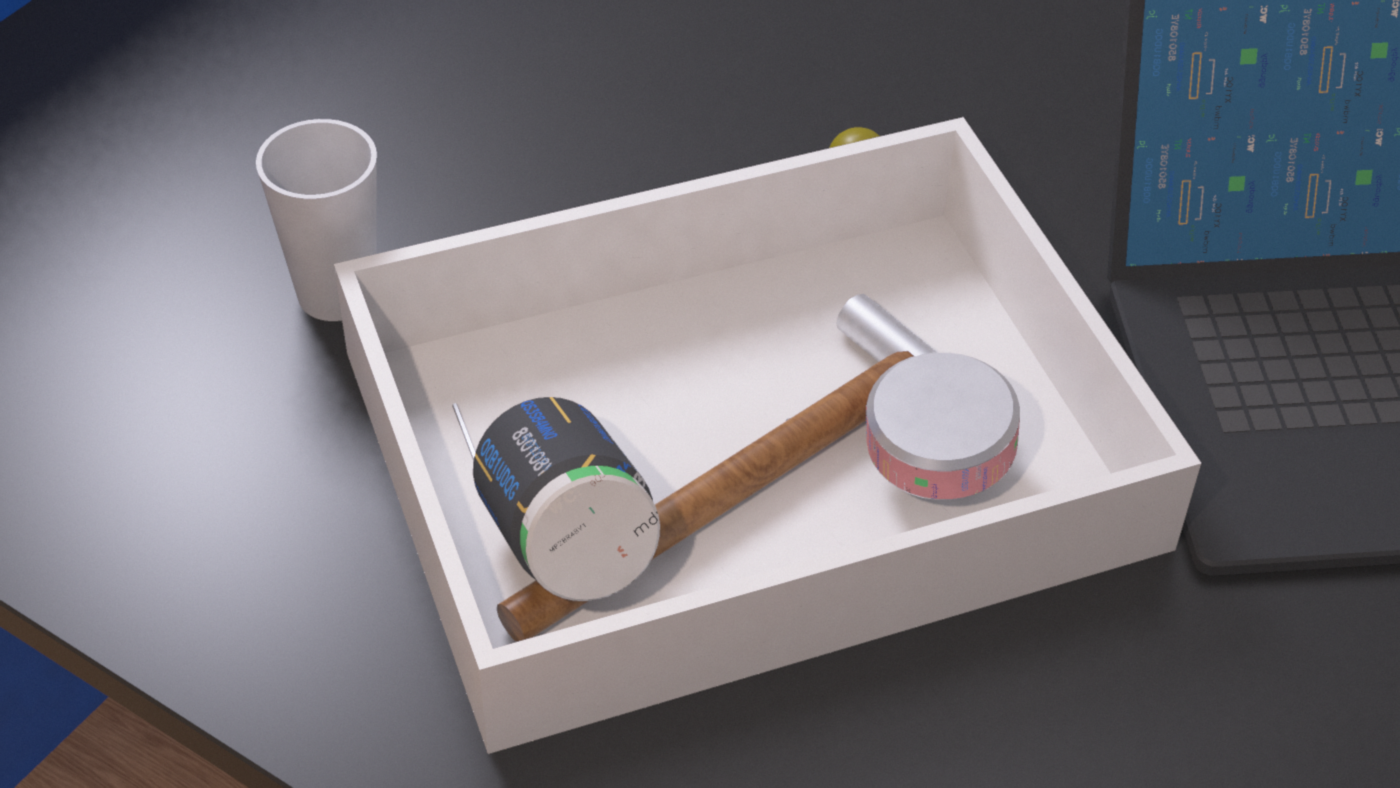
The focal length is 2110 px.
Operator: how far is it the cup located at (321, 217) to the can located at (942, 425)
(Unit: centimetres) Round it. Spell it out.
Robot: Thirty-eight centimetres
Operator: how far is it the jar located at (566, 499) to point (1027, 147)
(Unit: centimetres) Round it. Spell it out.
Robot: Fifty centimetres
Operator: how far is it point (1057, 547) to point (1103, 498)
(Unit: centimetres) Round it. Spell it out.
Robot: Four centimetres
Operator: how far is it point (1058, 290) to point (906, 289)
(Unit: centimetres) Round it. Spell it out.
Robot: Twelve centimetres
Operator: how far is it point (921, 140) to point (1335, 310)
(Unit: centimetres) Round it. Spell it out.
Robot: Twenty-seven centimetres
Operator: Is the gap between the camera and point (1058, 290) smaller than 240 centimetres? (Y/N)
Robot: Y
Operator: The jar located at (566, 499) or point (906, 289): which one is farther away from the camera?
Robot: Point (906, 289)
